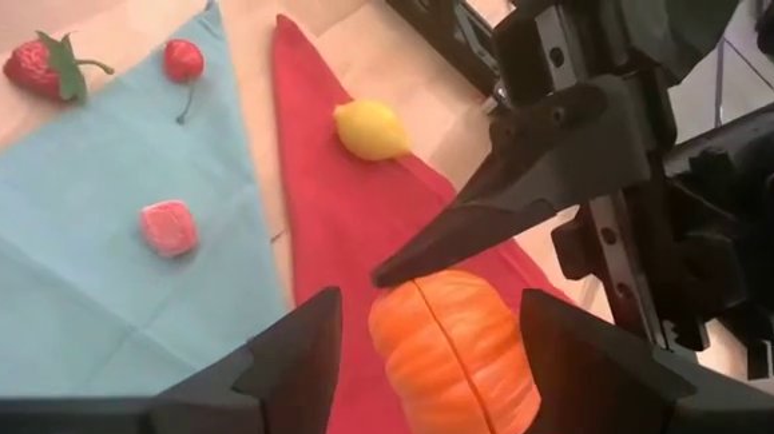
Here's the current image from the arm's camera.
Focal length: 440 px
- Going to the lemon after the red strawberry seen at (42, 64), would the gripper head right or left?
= right
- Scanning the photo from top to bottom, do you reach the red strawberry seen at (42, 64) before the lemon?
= yes
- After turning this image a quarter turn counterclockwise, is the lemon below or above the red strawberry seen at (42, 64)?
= above
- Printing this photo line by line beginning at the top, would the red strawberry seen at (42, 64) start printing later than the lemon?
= no
